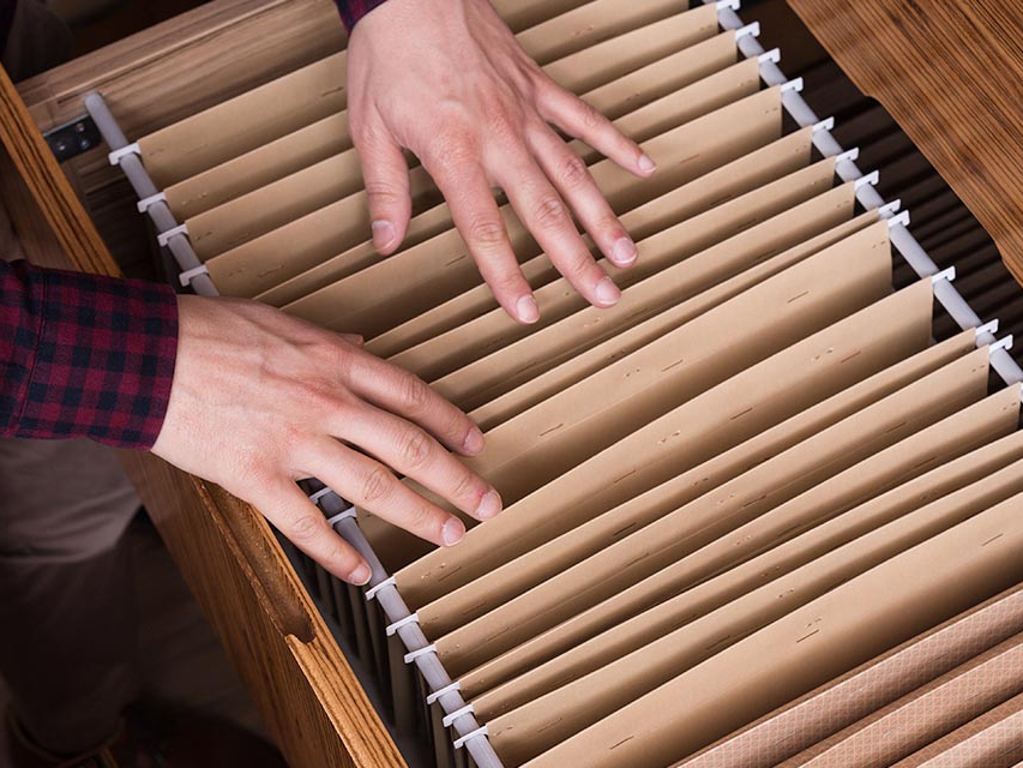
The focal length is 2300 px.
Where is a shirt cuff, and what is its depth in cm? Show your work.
Position in the image: (101, 360)
Edges: (83, 437), (120, 280)
Size in the image = √((120 - 83)² + (437 - 280)²) = 161 px
True size ≈ 9.0 cm
Depth = focal length · true size / size in the image = 2300 · 9.0 / 161 = 128.6 cm
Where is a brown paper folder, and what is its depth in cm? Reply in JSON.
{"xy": [642, 588], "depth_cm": 124.5}
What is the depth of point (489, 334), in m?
1.33
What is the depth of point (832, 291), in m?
1.35
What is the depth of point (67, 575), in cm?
181.2
